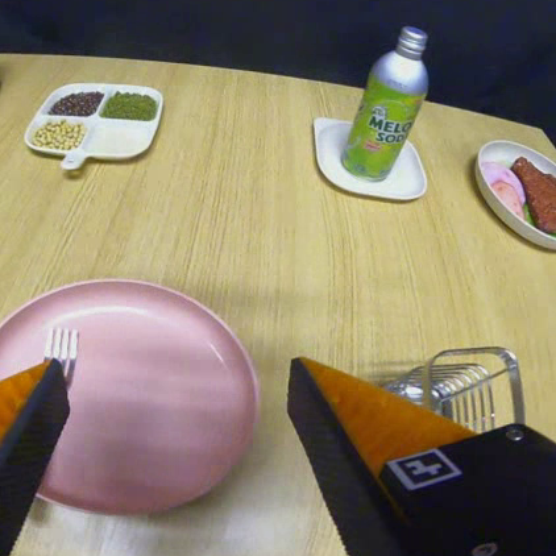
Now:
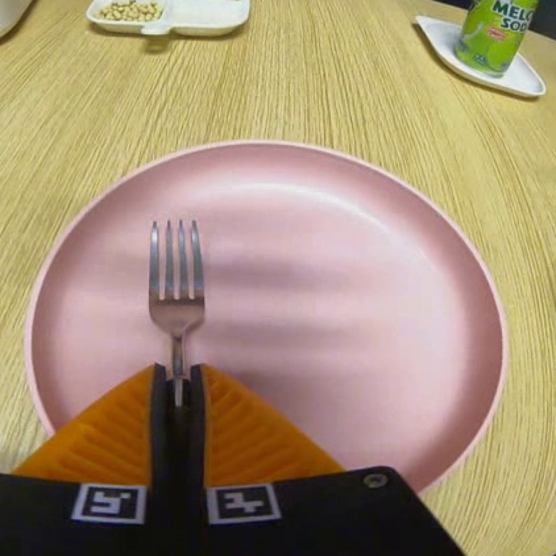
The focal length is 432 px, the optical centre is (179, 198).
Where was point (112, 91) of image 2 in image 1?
[36, 218]
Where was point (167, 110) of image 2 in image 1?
[72, 235]
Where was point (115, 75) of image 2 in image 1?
[40, 202]
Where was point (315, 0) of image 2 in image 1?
[227, 106]
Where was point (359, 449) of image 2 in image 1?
[152, 476]
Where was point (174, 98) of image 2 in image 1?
[79, 224]
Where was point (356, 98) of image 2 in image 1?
[222, 221]
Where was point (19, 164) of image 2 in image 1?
out of view
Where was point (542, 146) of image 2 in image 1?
[396, 254]
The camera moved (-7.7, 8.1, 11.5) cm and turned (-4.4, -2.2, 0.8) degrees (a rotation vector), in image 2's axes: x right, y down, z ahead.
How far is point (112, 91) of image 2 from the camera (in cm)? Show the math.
In image 1: (36, 218)
Lens distortion: too large to triangulate
Estimated depth ~ 30.7 cm
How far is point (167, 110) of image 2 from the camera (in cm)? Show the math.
In image 1: (72, 235)
Lens distortion: too large to triangulate
Estimated depth ~ 29.0 cm
